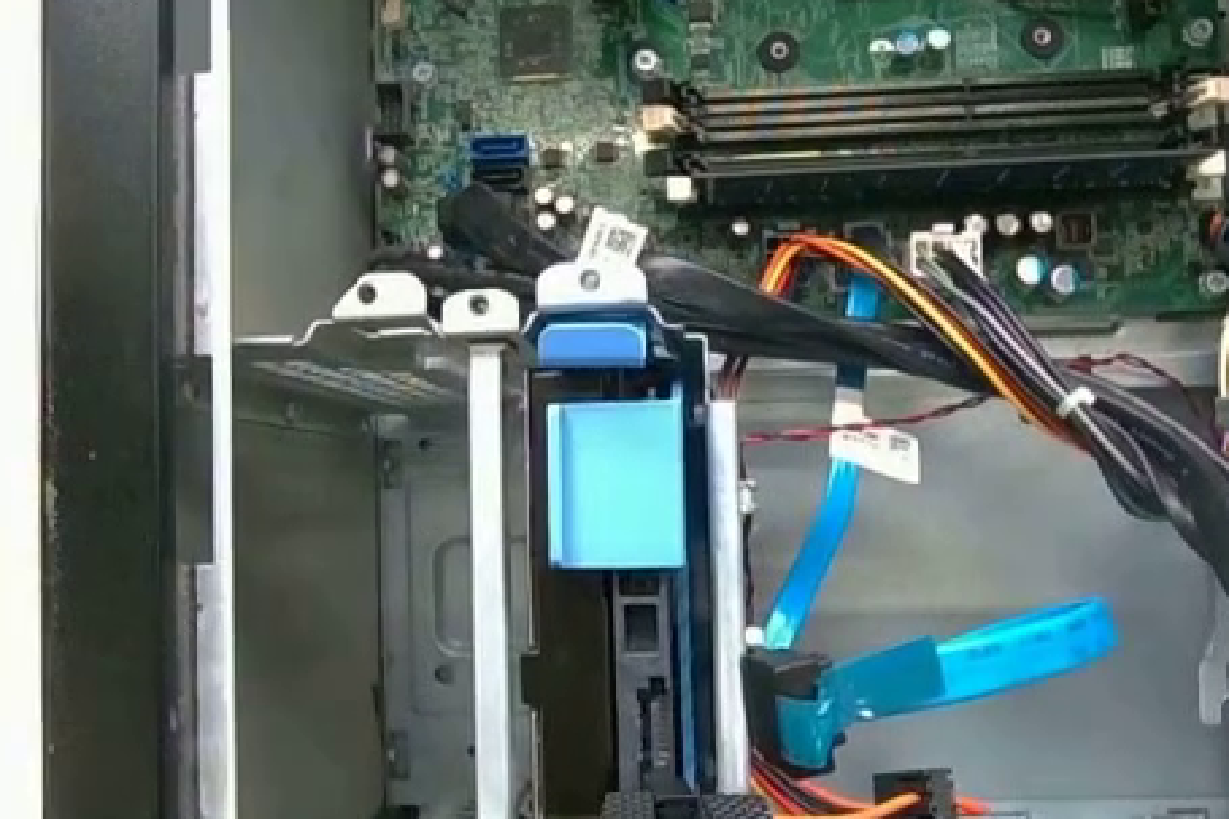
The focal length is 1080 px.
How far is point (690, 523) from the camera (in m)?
0.178
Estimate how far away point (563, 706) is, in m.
0.172
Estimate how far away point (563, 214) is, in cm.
30.9
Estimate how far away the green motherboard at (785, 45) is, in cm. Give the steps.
Physical size ≈ 24.4 cm
Endpoints: (379, 45), (1224, 45)
Size in the image = 1224 − 379 = 845 px
Depth = focal length × physical size / size in the image = 1080 × 24.4 / 845 = 31.2 cm
